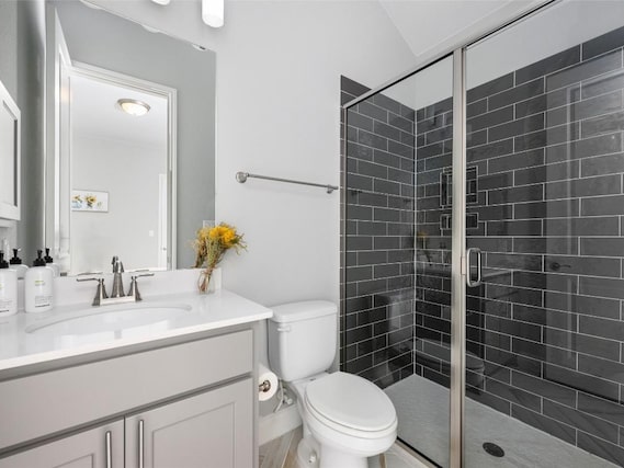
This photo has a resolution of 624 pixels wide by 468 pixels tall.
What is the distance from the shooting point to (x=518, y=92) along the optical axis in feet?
5.76

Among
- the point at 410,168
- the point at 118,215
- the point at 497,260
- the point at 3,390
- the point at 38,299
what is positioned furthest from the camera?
the point at 410,168

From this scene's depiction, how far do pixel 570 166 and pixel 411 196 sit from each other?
32.6 inches

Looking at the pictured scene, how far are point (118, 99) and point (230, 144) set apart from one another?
48cm

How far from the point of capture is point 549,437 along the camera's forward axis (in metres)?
1.62

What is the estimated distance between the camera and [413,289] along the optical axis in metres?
2.10

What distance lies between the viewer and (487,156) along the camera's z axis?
1.67 metres

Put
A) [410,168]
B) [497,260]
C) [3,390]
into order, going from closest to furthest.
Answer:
[3,390] → [497,260] → [410,168]

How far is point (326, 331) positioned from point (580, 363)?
1319 millimetres

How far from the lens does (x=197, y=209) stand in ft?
4.91

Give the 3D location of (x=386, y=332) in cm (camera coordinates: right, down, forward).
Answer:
(51, 67, 212)

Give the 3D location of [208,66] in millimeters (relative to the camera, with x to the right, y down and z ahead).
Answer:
(-492, -806, 1532)

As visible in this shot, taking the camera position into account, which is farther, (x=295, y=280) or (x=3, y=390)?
(x=295, y=280)

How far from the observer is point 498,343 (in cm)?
175

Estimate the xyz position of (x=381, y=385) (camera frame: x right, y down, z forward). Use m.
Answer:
(0.46, 1.00, 2.05)

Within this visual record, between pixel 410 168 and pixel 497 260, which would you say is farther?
pixel 410 168

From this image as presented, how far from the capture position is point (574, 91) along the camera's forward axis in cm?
156

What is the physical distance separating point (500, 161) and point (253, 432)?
1783mm

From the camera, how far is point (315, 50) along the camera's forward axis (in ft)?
6.27

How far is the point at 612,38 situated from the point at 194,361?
2.23 m

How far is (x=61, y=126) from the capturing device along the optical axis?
4.06 feet

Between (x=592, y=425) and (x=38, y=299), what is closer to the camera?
(x=38, y=299)

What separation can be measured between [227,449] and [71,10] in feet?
5.57
